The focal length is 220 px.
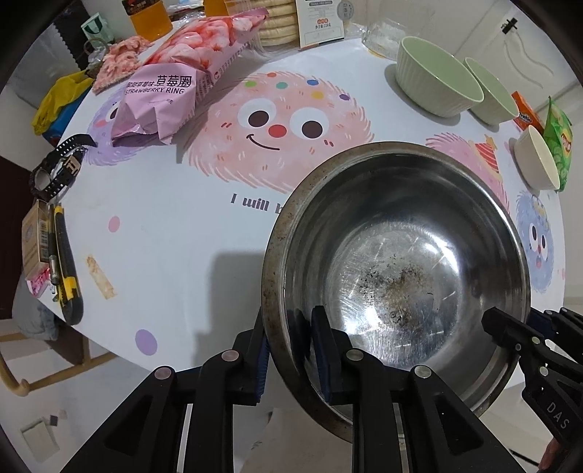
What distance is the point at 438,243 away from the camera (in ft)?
0.500

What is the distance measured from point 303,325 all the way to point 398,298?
3.15 inches

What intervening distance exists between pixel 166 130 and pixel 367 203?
16.2 centimetres

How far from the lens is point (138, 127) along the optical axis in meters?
0.144

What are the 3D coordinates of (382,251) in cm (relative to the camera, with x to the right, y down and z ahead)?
(6.6, -0.3, 15.6)

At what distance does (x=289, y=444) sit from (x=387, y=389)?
0.172m

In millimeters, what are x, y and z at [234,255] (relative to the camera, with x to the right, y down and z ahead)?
(-46, 0, 172)

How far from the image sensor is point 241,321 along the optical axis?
167 mm

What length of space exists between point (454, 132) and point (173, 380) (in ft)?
1.136

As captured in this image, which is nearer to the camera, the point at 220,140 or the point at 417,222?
the point at 417,222

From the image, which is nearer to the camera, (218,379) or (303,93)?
(218,379)

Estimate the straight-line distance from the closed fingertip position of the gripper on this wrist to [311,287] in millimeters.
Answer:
20

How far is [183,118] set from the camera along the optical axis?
14.3 cm

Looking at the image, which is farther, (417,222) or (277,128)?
(277,128)

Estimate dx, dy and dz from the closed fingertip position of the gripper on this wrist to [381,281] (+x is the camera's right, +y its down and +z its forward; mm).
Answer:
(64, -16, 22)

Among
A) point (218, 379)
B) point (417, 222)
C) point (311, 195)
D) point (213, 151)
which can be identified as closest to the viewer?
point (218, 379)

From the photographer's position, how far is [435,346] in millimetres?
139

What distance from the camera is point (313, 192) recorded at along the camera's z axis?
0.113 metres

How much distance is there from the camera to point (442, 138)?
195mm

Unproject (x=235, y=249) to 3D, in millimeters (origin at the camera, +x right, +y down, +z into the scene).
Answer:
(-45, -5, 172)

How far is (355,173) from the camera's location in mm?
123

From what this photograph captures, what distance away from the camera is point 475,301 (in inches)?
5.34

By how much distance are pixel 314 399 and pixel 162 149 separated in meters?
0.238

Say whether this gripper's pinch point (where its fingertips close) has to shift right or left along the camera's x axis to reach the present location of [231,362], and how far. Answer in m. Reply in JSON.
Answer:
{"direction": "left", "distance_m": 0.022}

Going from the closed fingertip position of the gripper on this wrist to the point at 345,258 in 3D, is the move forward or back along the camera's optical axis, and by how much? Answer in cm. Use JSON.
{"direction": "forward", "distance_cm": 2.4}

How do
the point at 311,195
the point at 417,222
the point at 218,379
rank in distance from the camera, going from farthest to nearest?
1. the point at 417,222
2. the point at 311,195
3. the point at 218,379

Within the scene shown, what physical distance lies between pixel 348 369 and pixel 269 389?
0.396 ft
